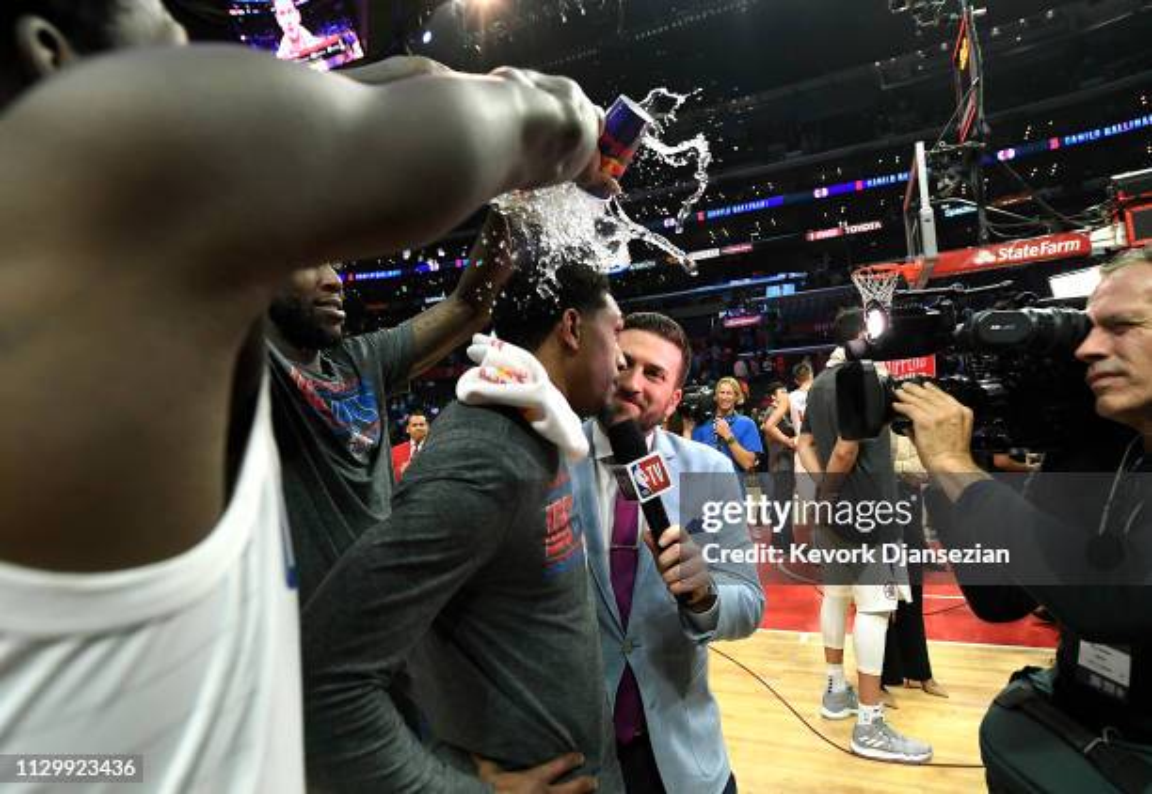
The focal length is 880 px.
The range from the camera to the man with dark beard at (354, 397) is 2.1 m.
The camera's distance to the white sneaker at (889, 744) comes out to 3.3 m.
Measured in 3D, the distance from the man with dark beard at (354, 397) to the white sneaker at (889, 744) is 2.5 m.
